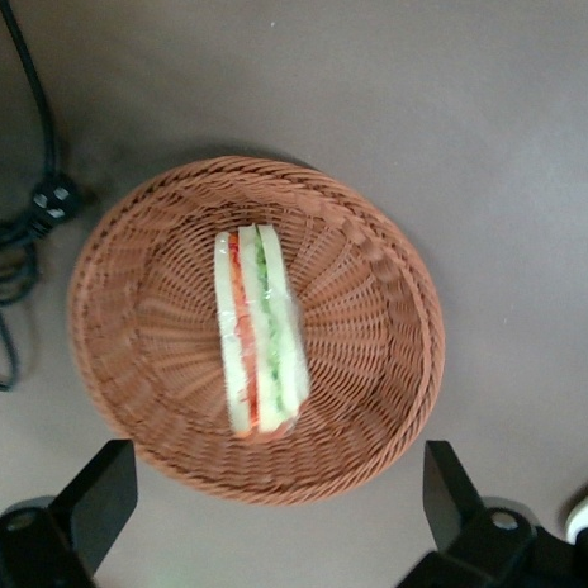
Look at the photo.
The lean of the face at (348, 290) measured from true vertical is 77 deg.
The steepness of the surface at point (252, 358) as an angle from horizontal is 41 deg.
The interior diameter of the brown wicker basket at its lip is 11 inches.
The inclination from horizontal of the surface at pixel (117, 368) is 57 deg.
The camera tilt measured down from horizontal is 68 deg.
